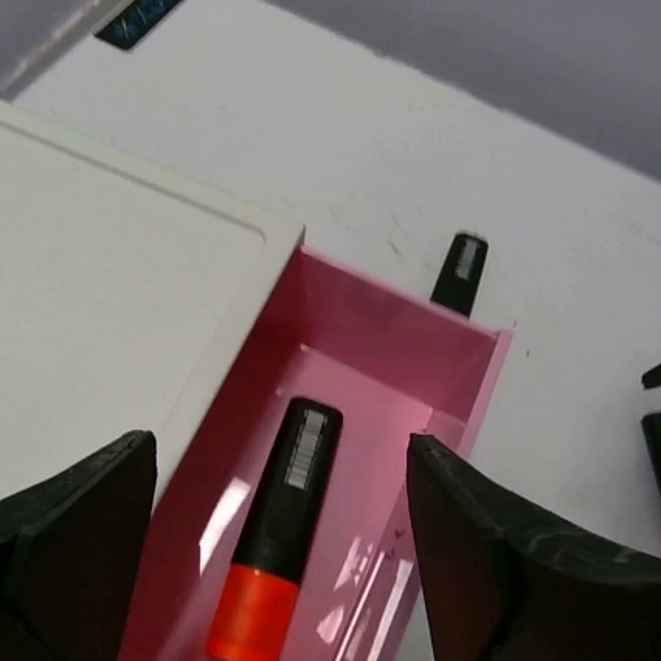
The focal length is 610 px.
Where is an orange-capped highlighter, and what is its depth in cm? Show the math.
Position in the image: (247, 632)
Edge pixels: (246, 524), (311, 544)
Size in the image = sqrt((311 - 246)^2 + (544 - 524)^2) = 68 px
Actual size ≈ 2.6 cm
Depth = focal length * actual size / size in the image = 610 * 2.6 / 68 = 23.3 cm
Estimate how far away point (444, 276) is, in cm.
38.9
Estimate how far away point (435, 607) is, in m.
0.116
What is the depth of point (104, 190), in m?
0.212
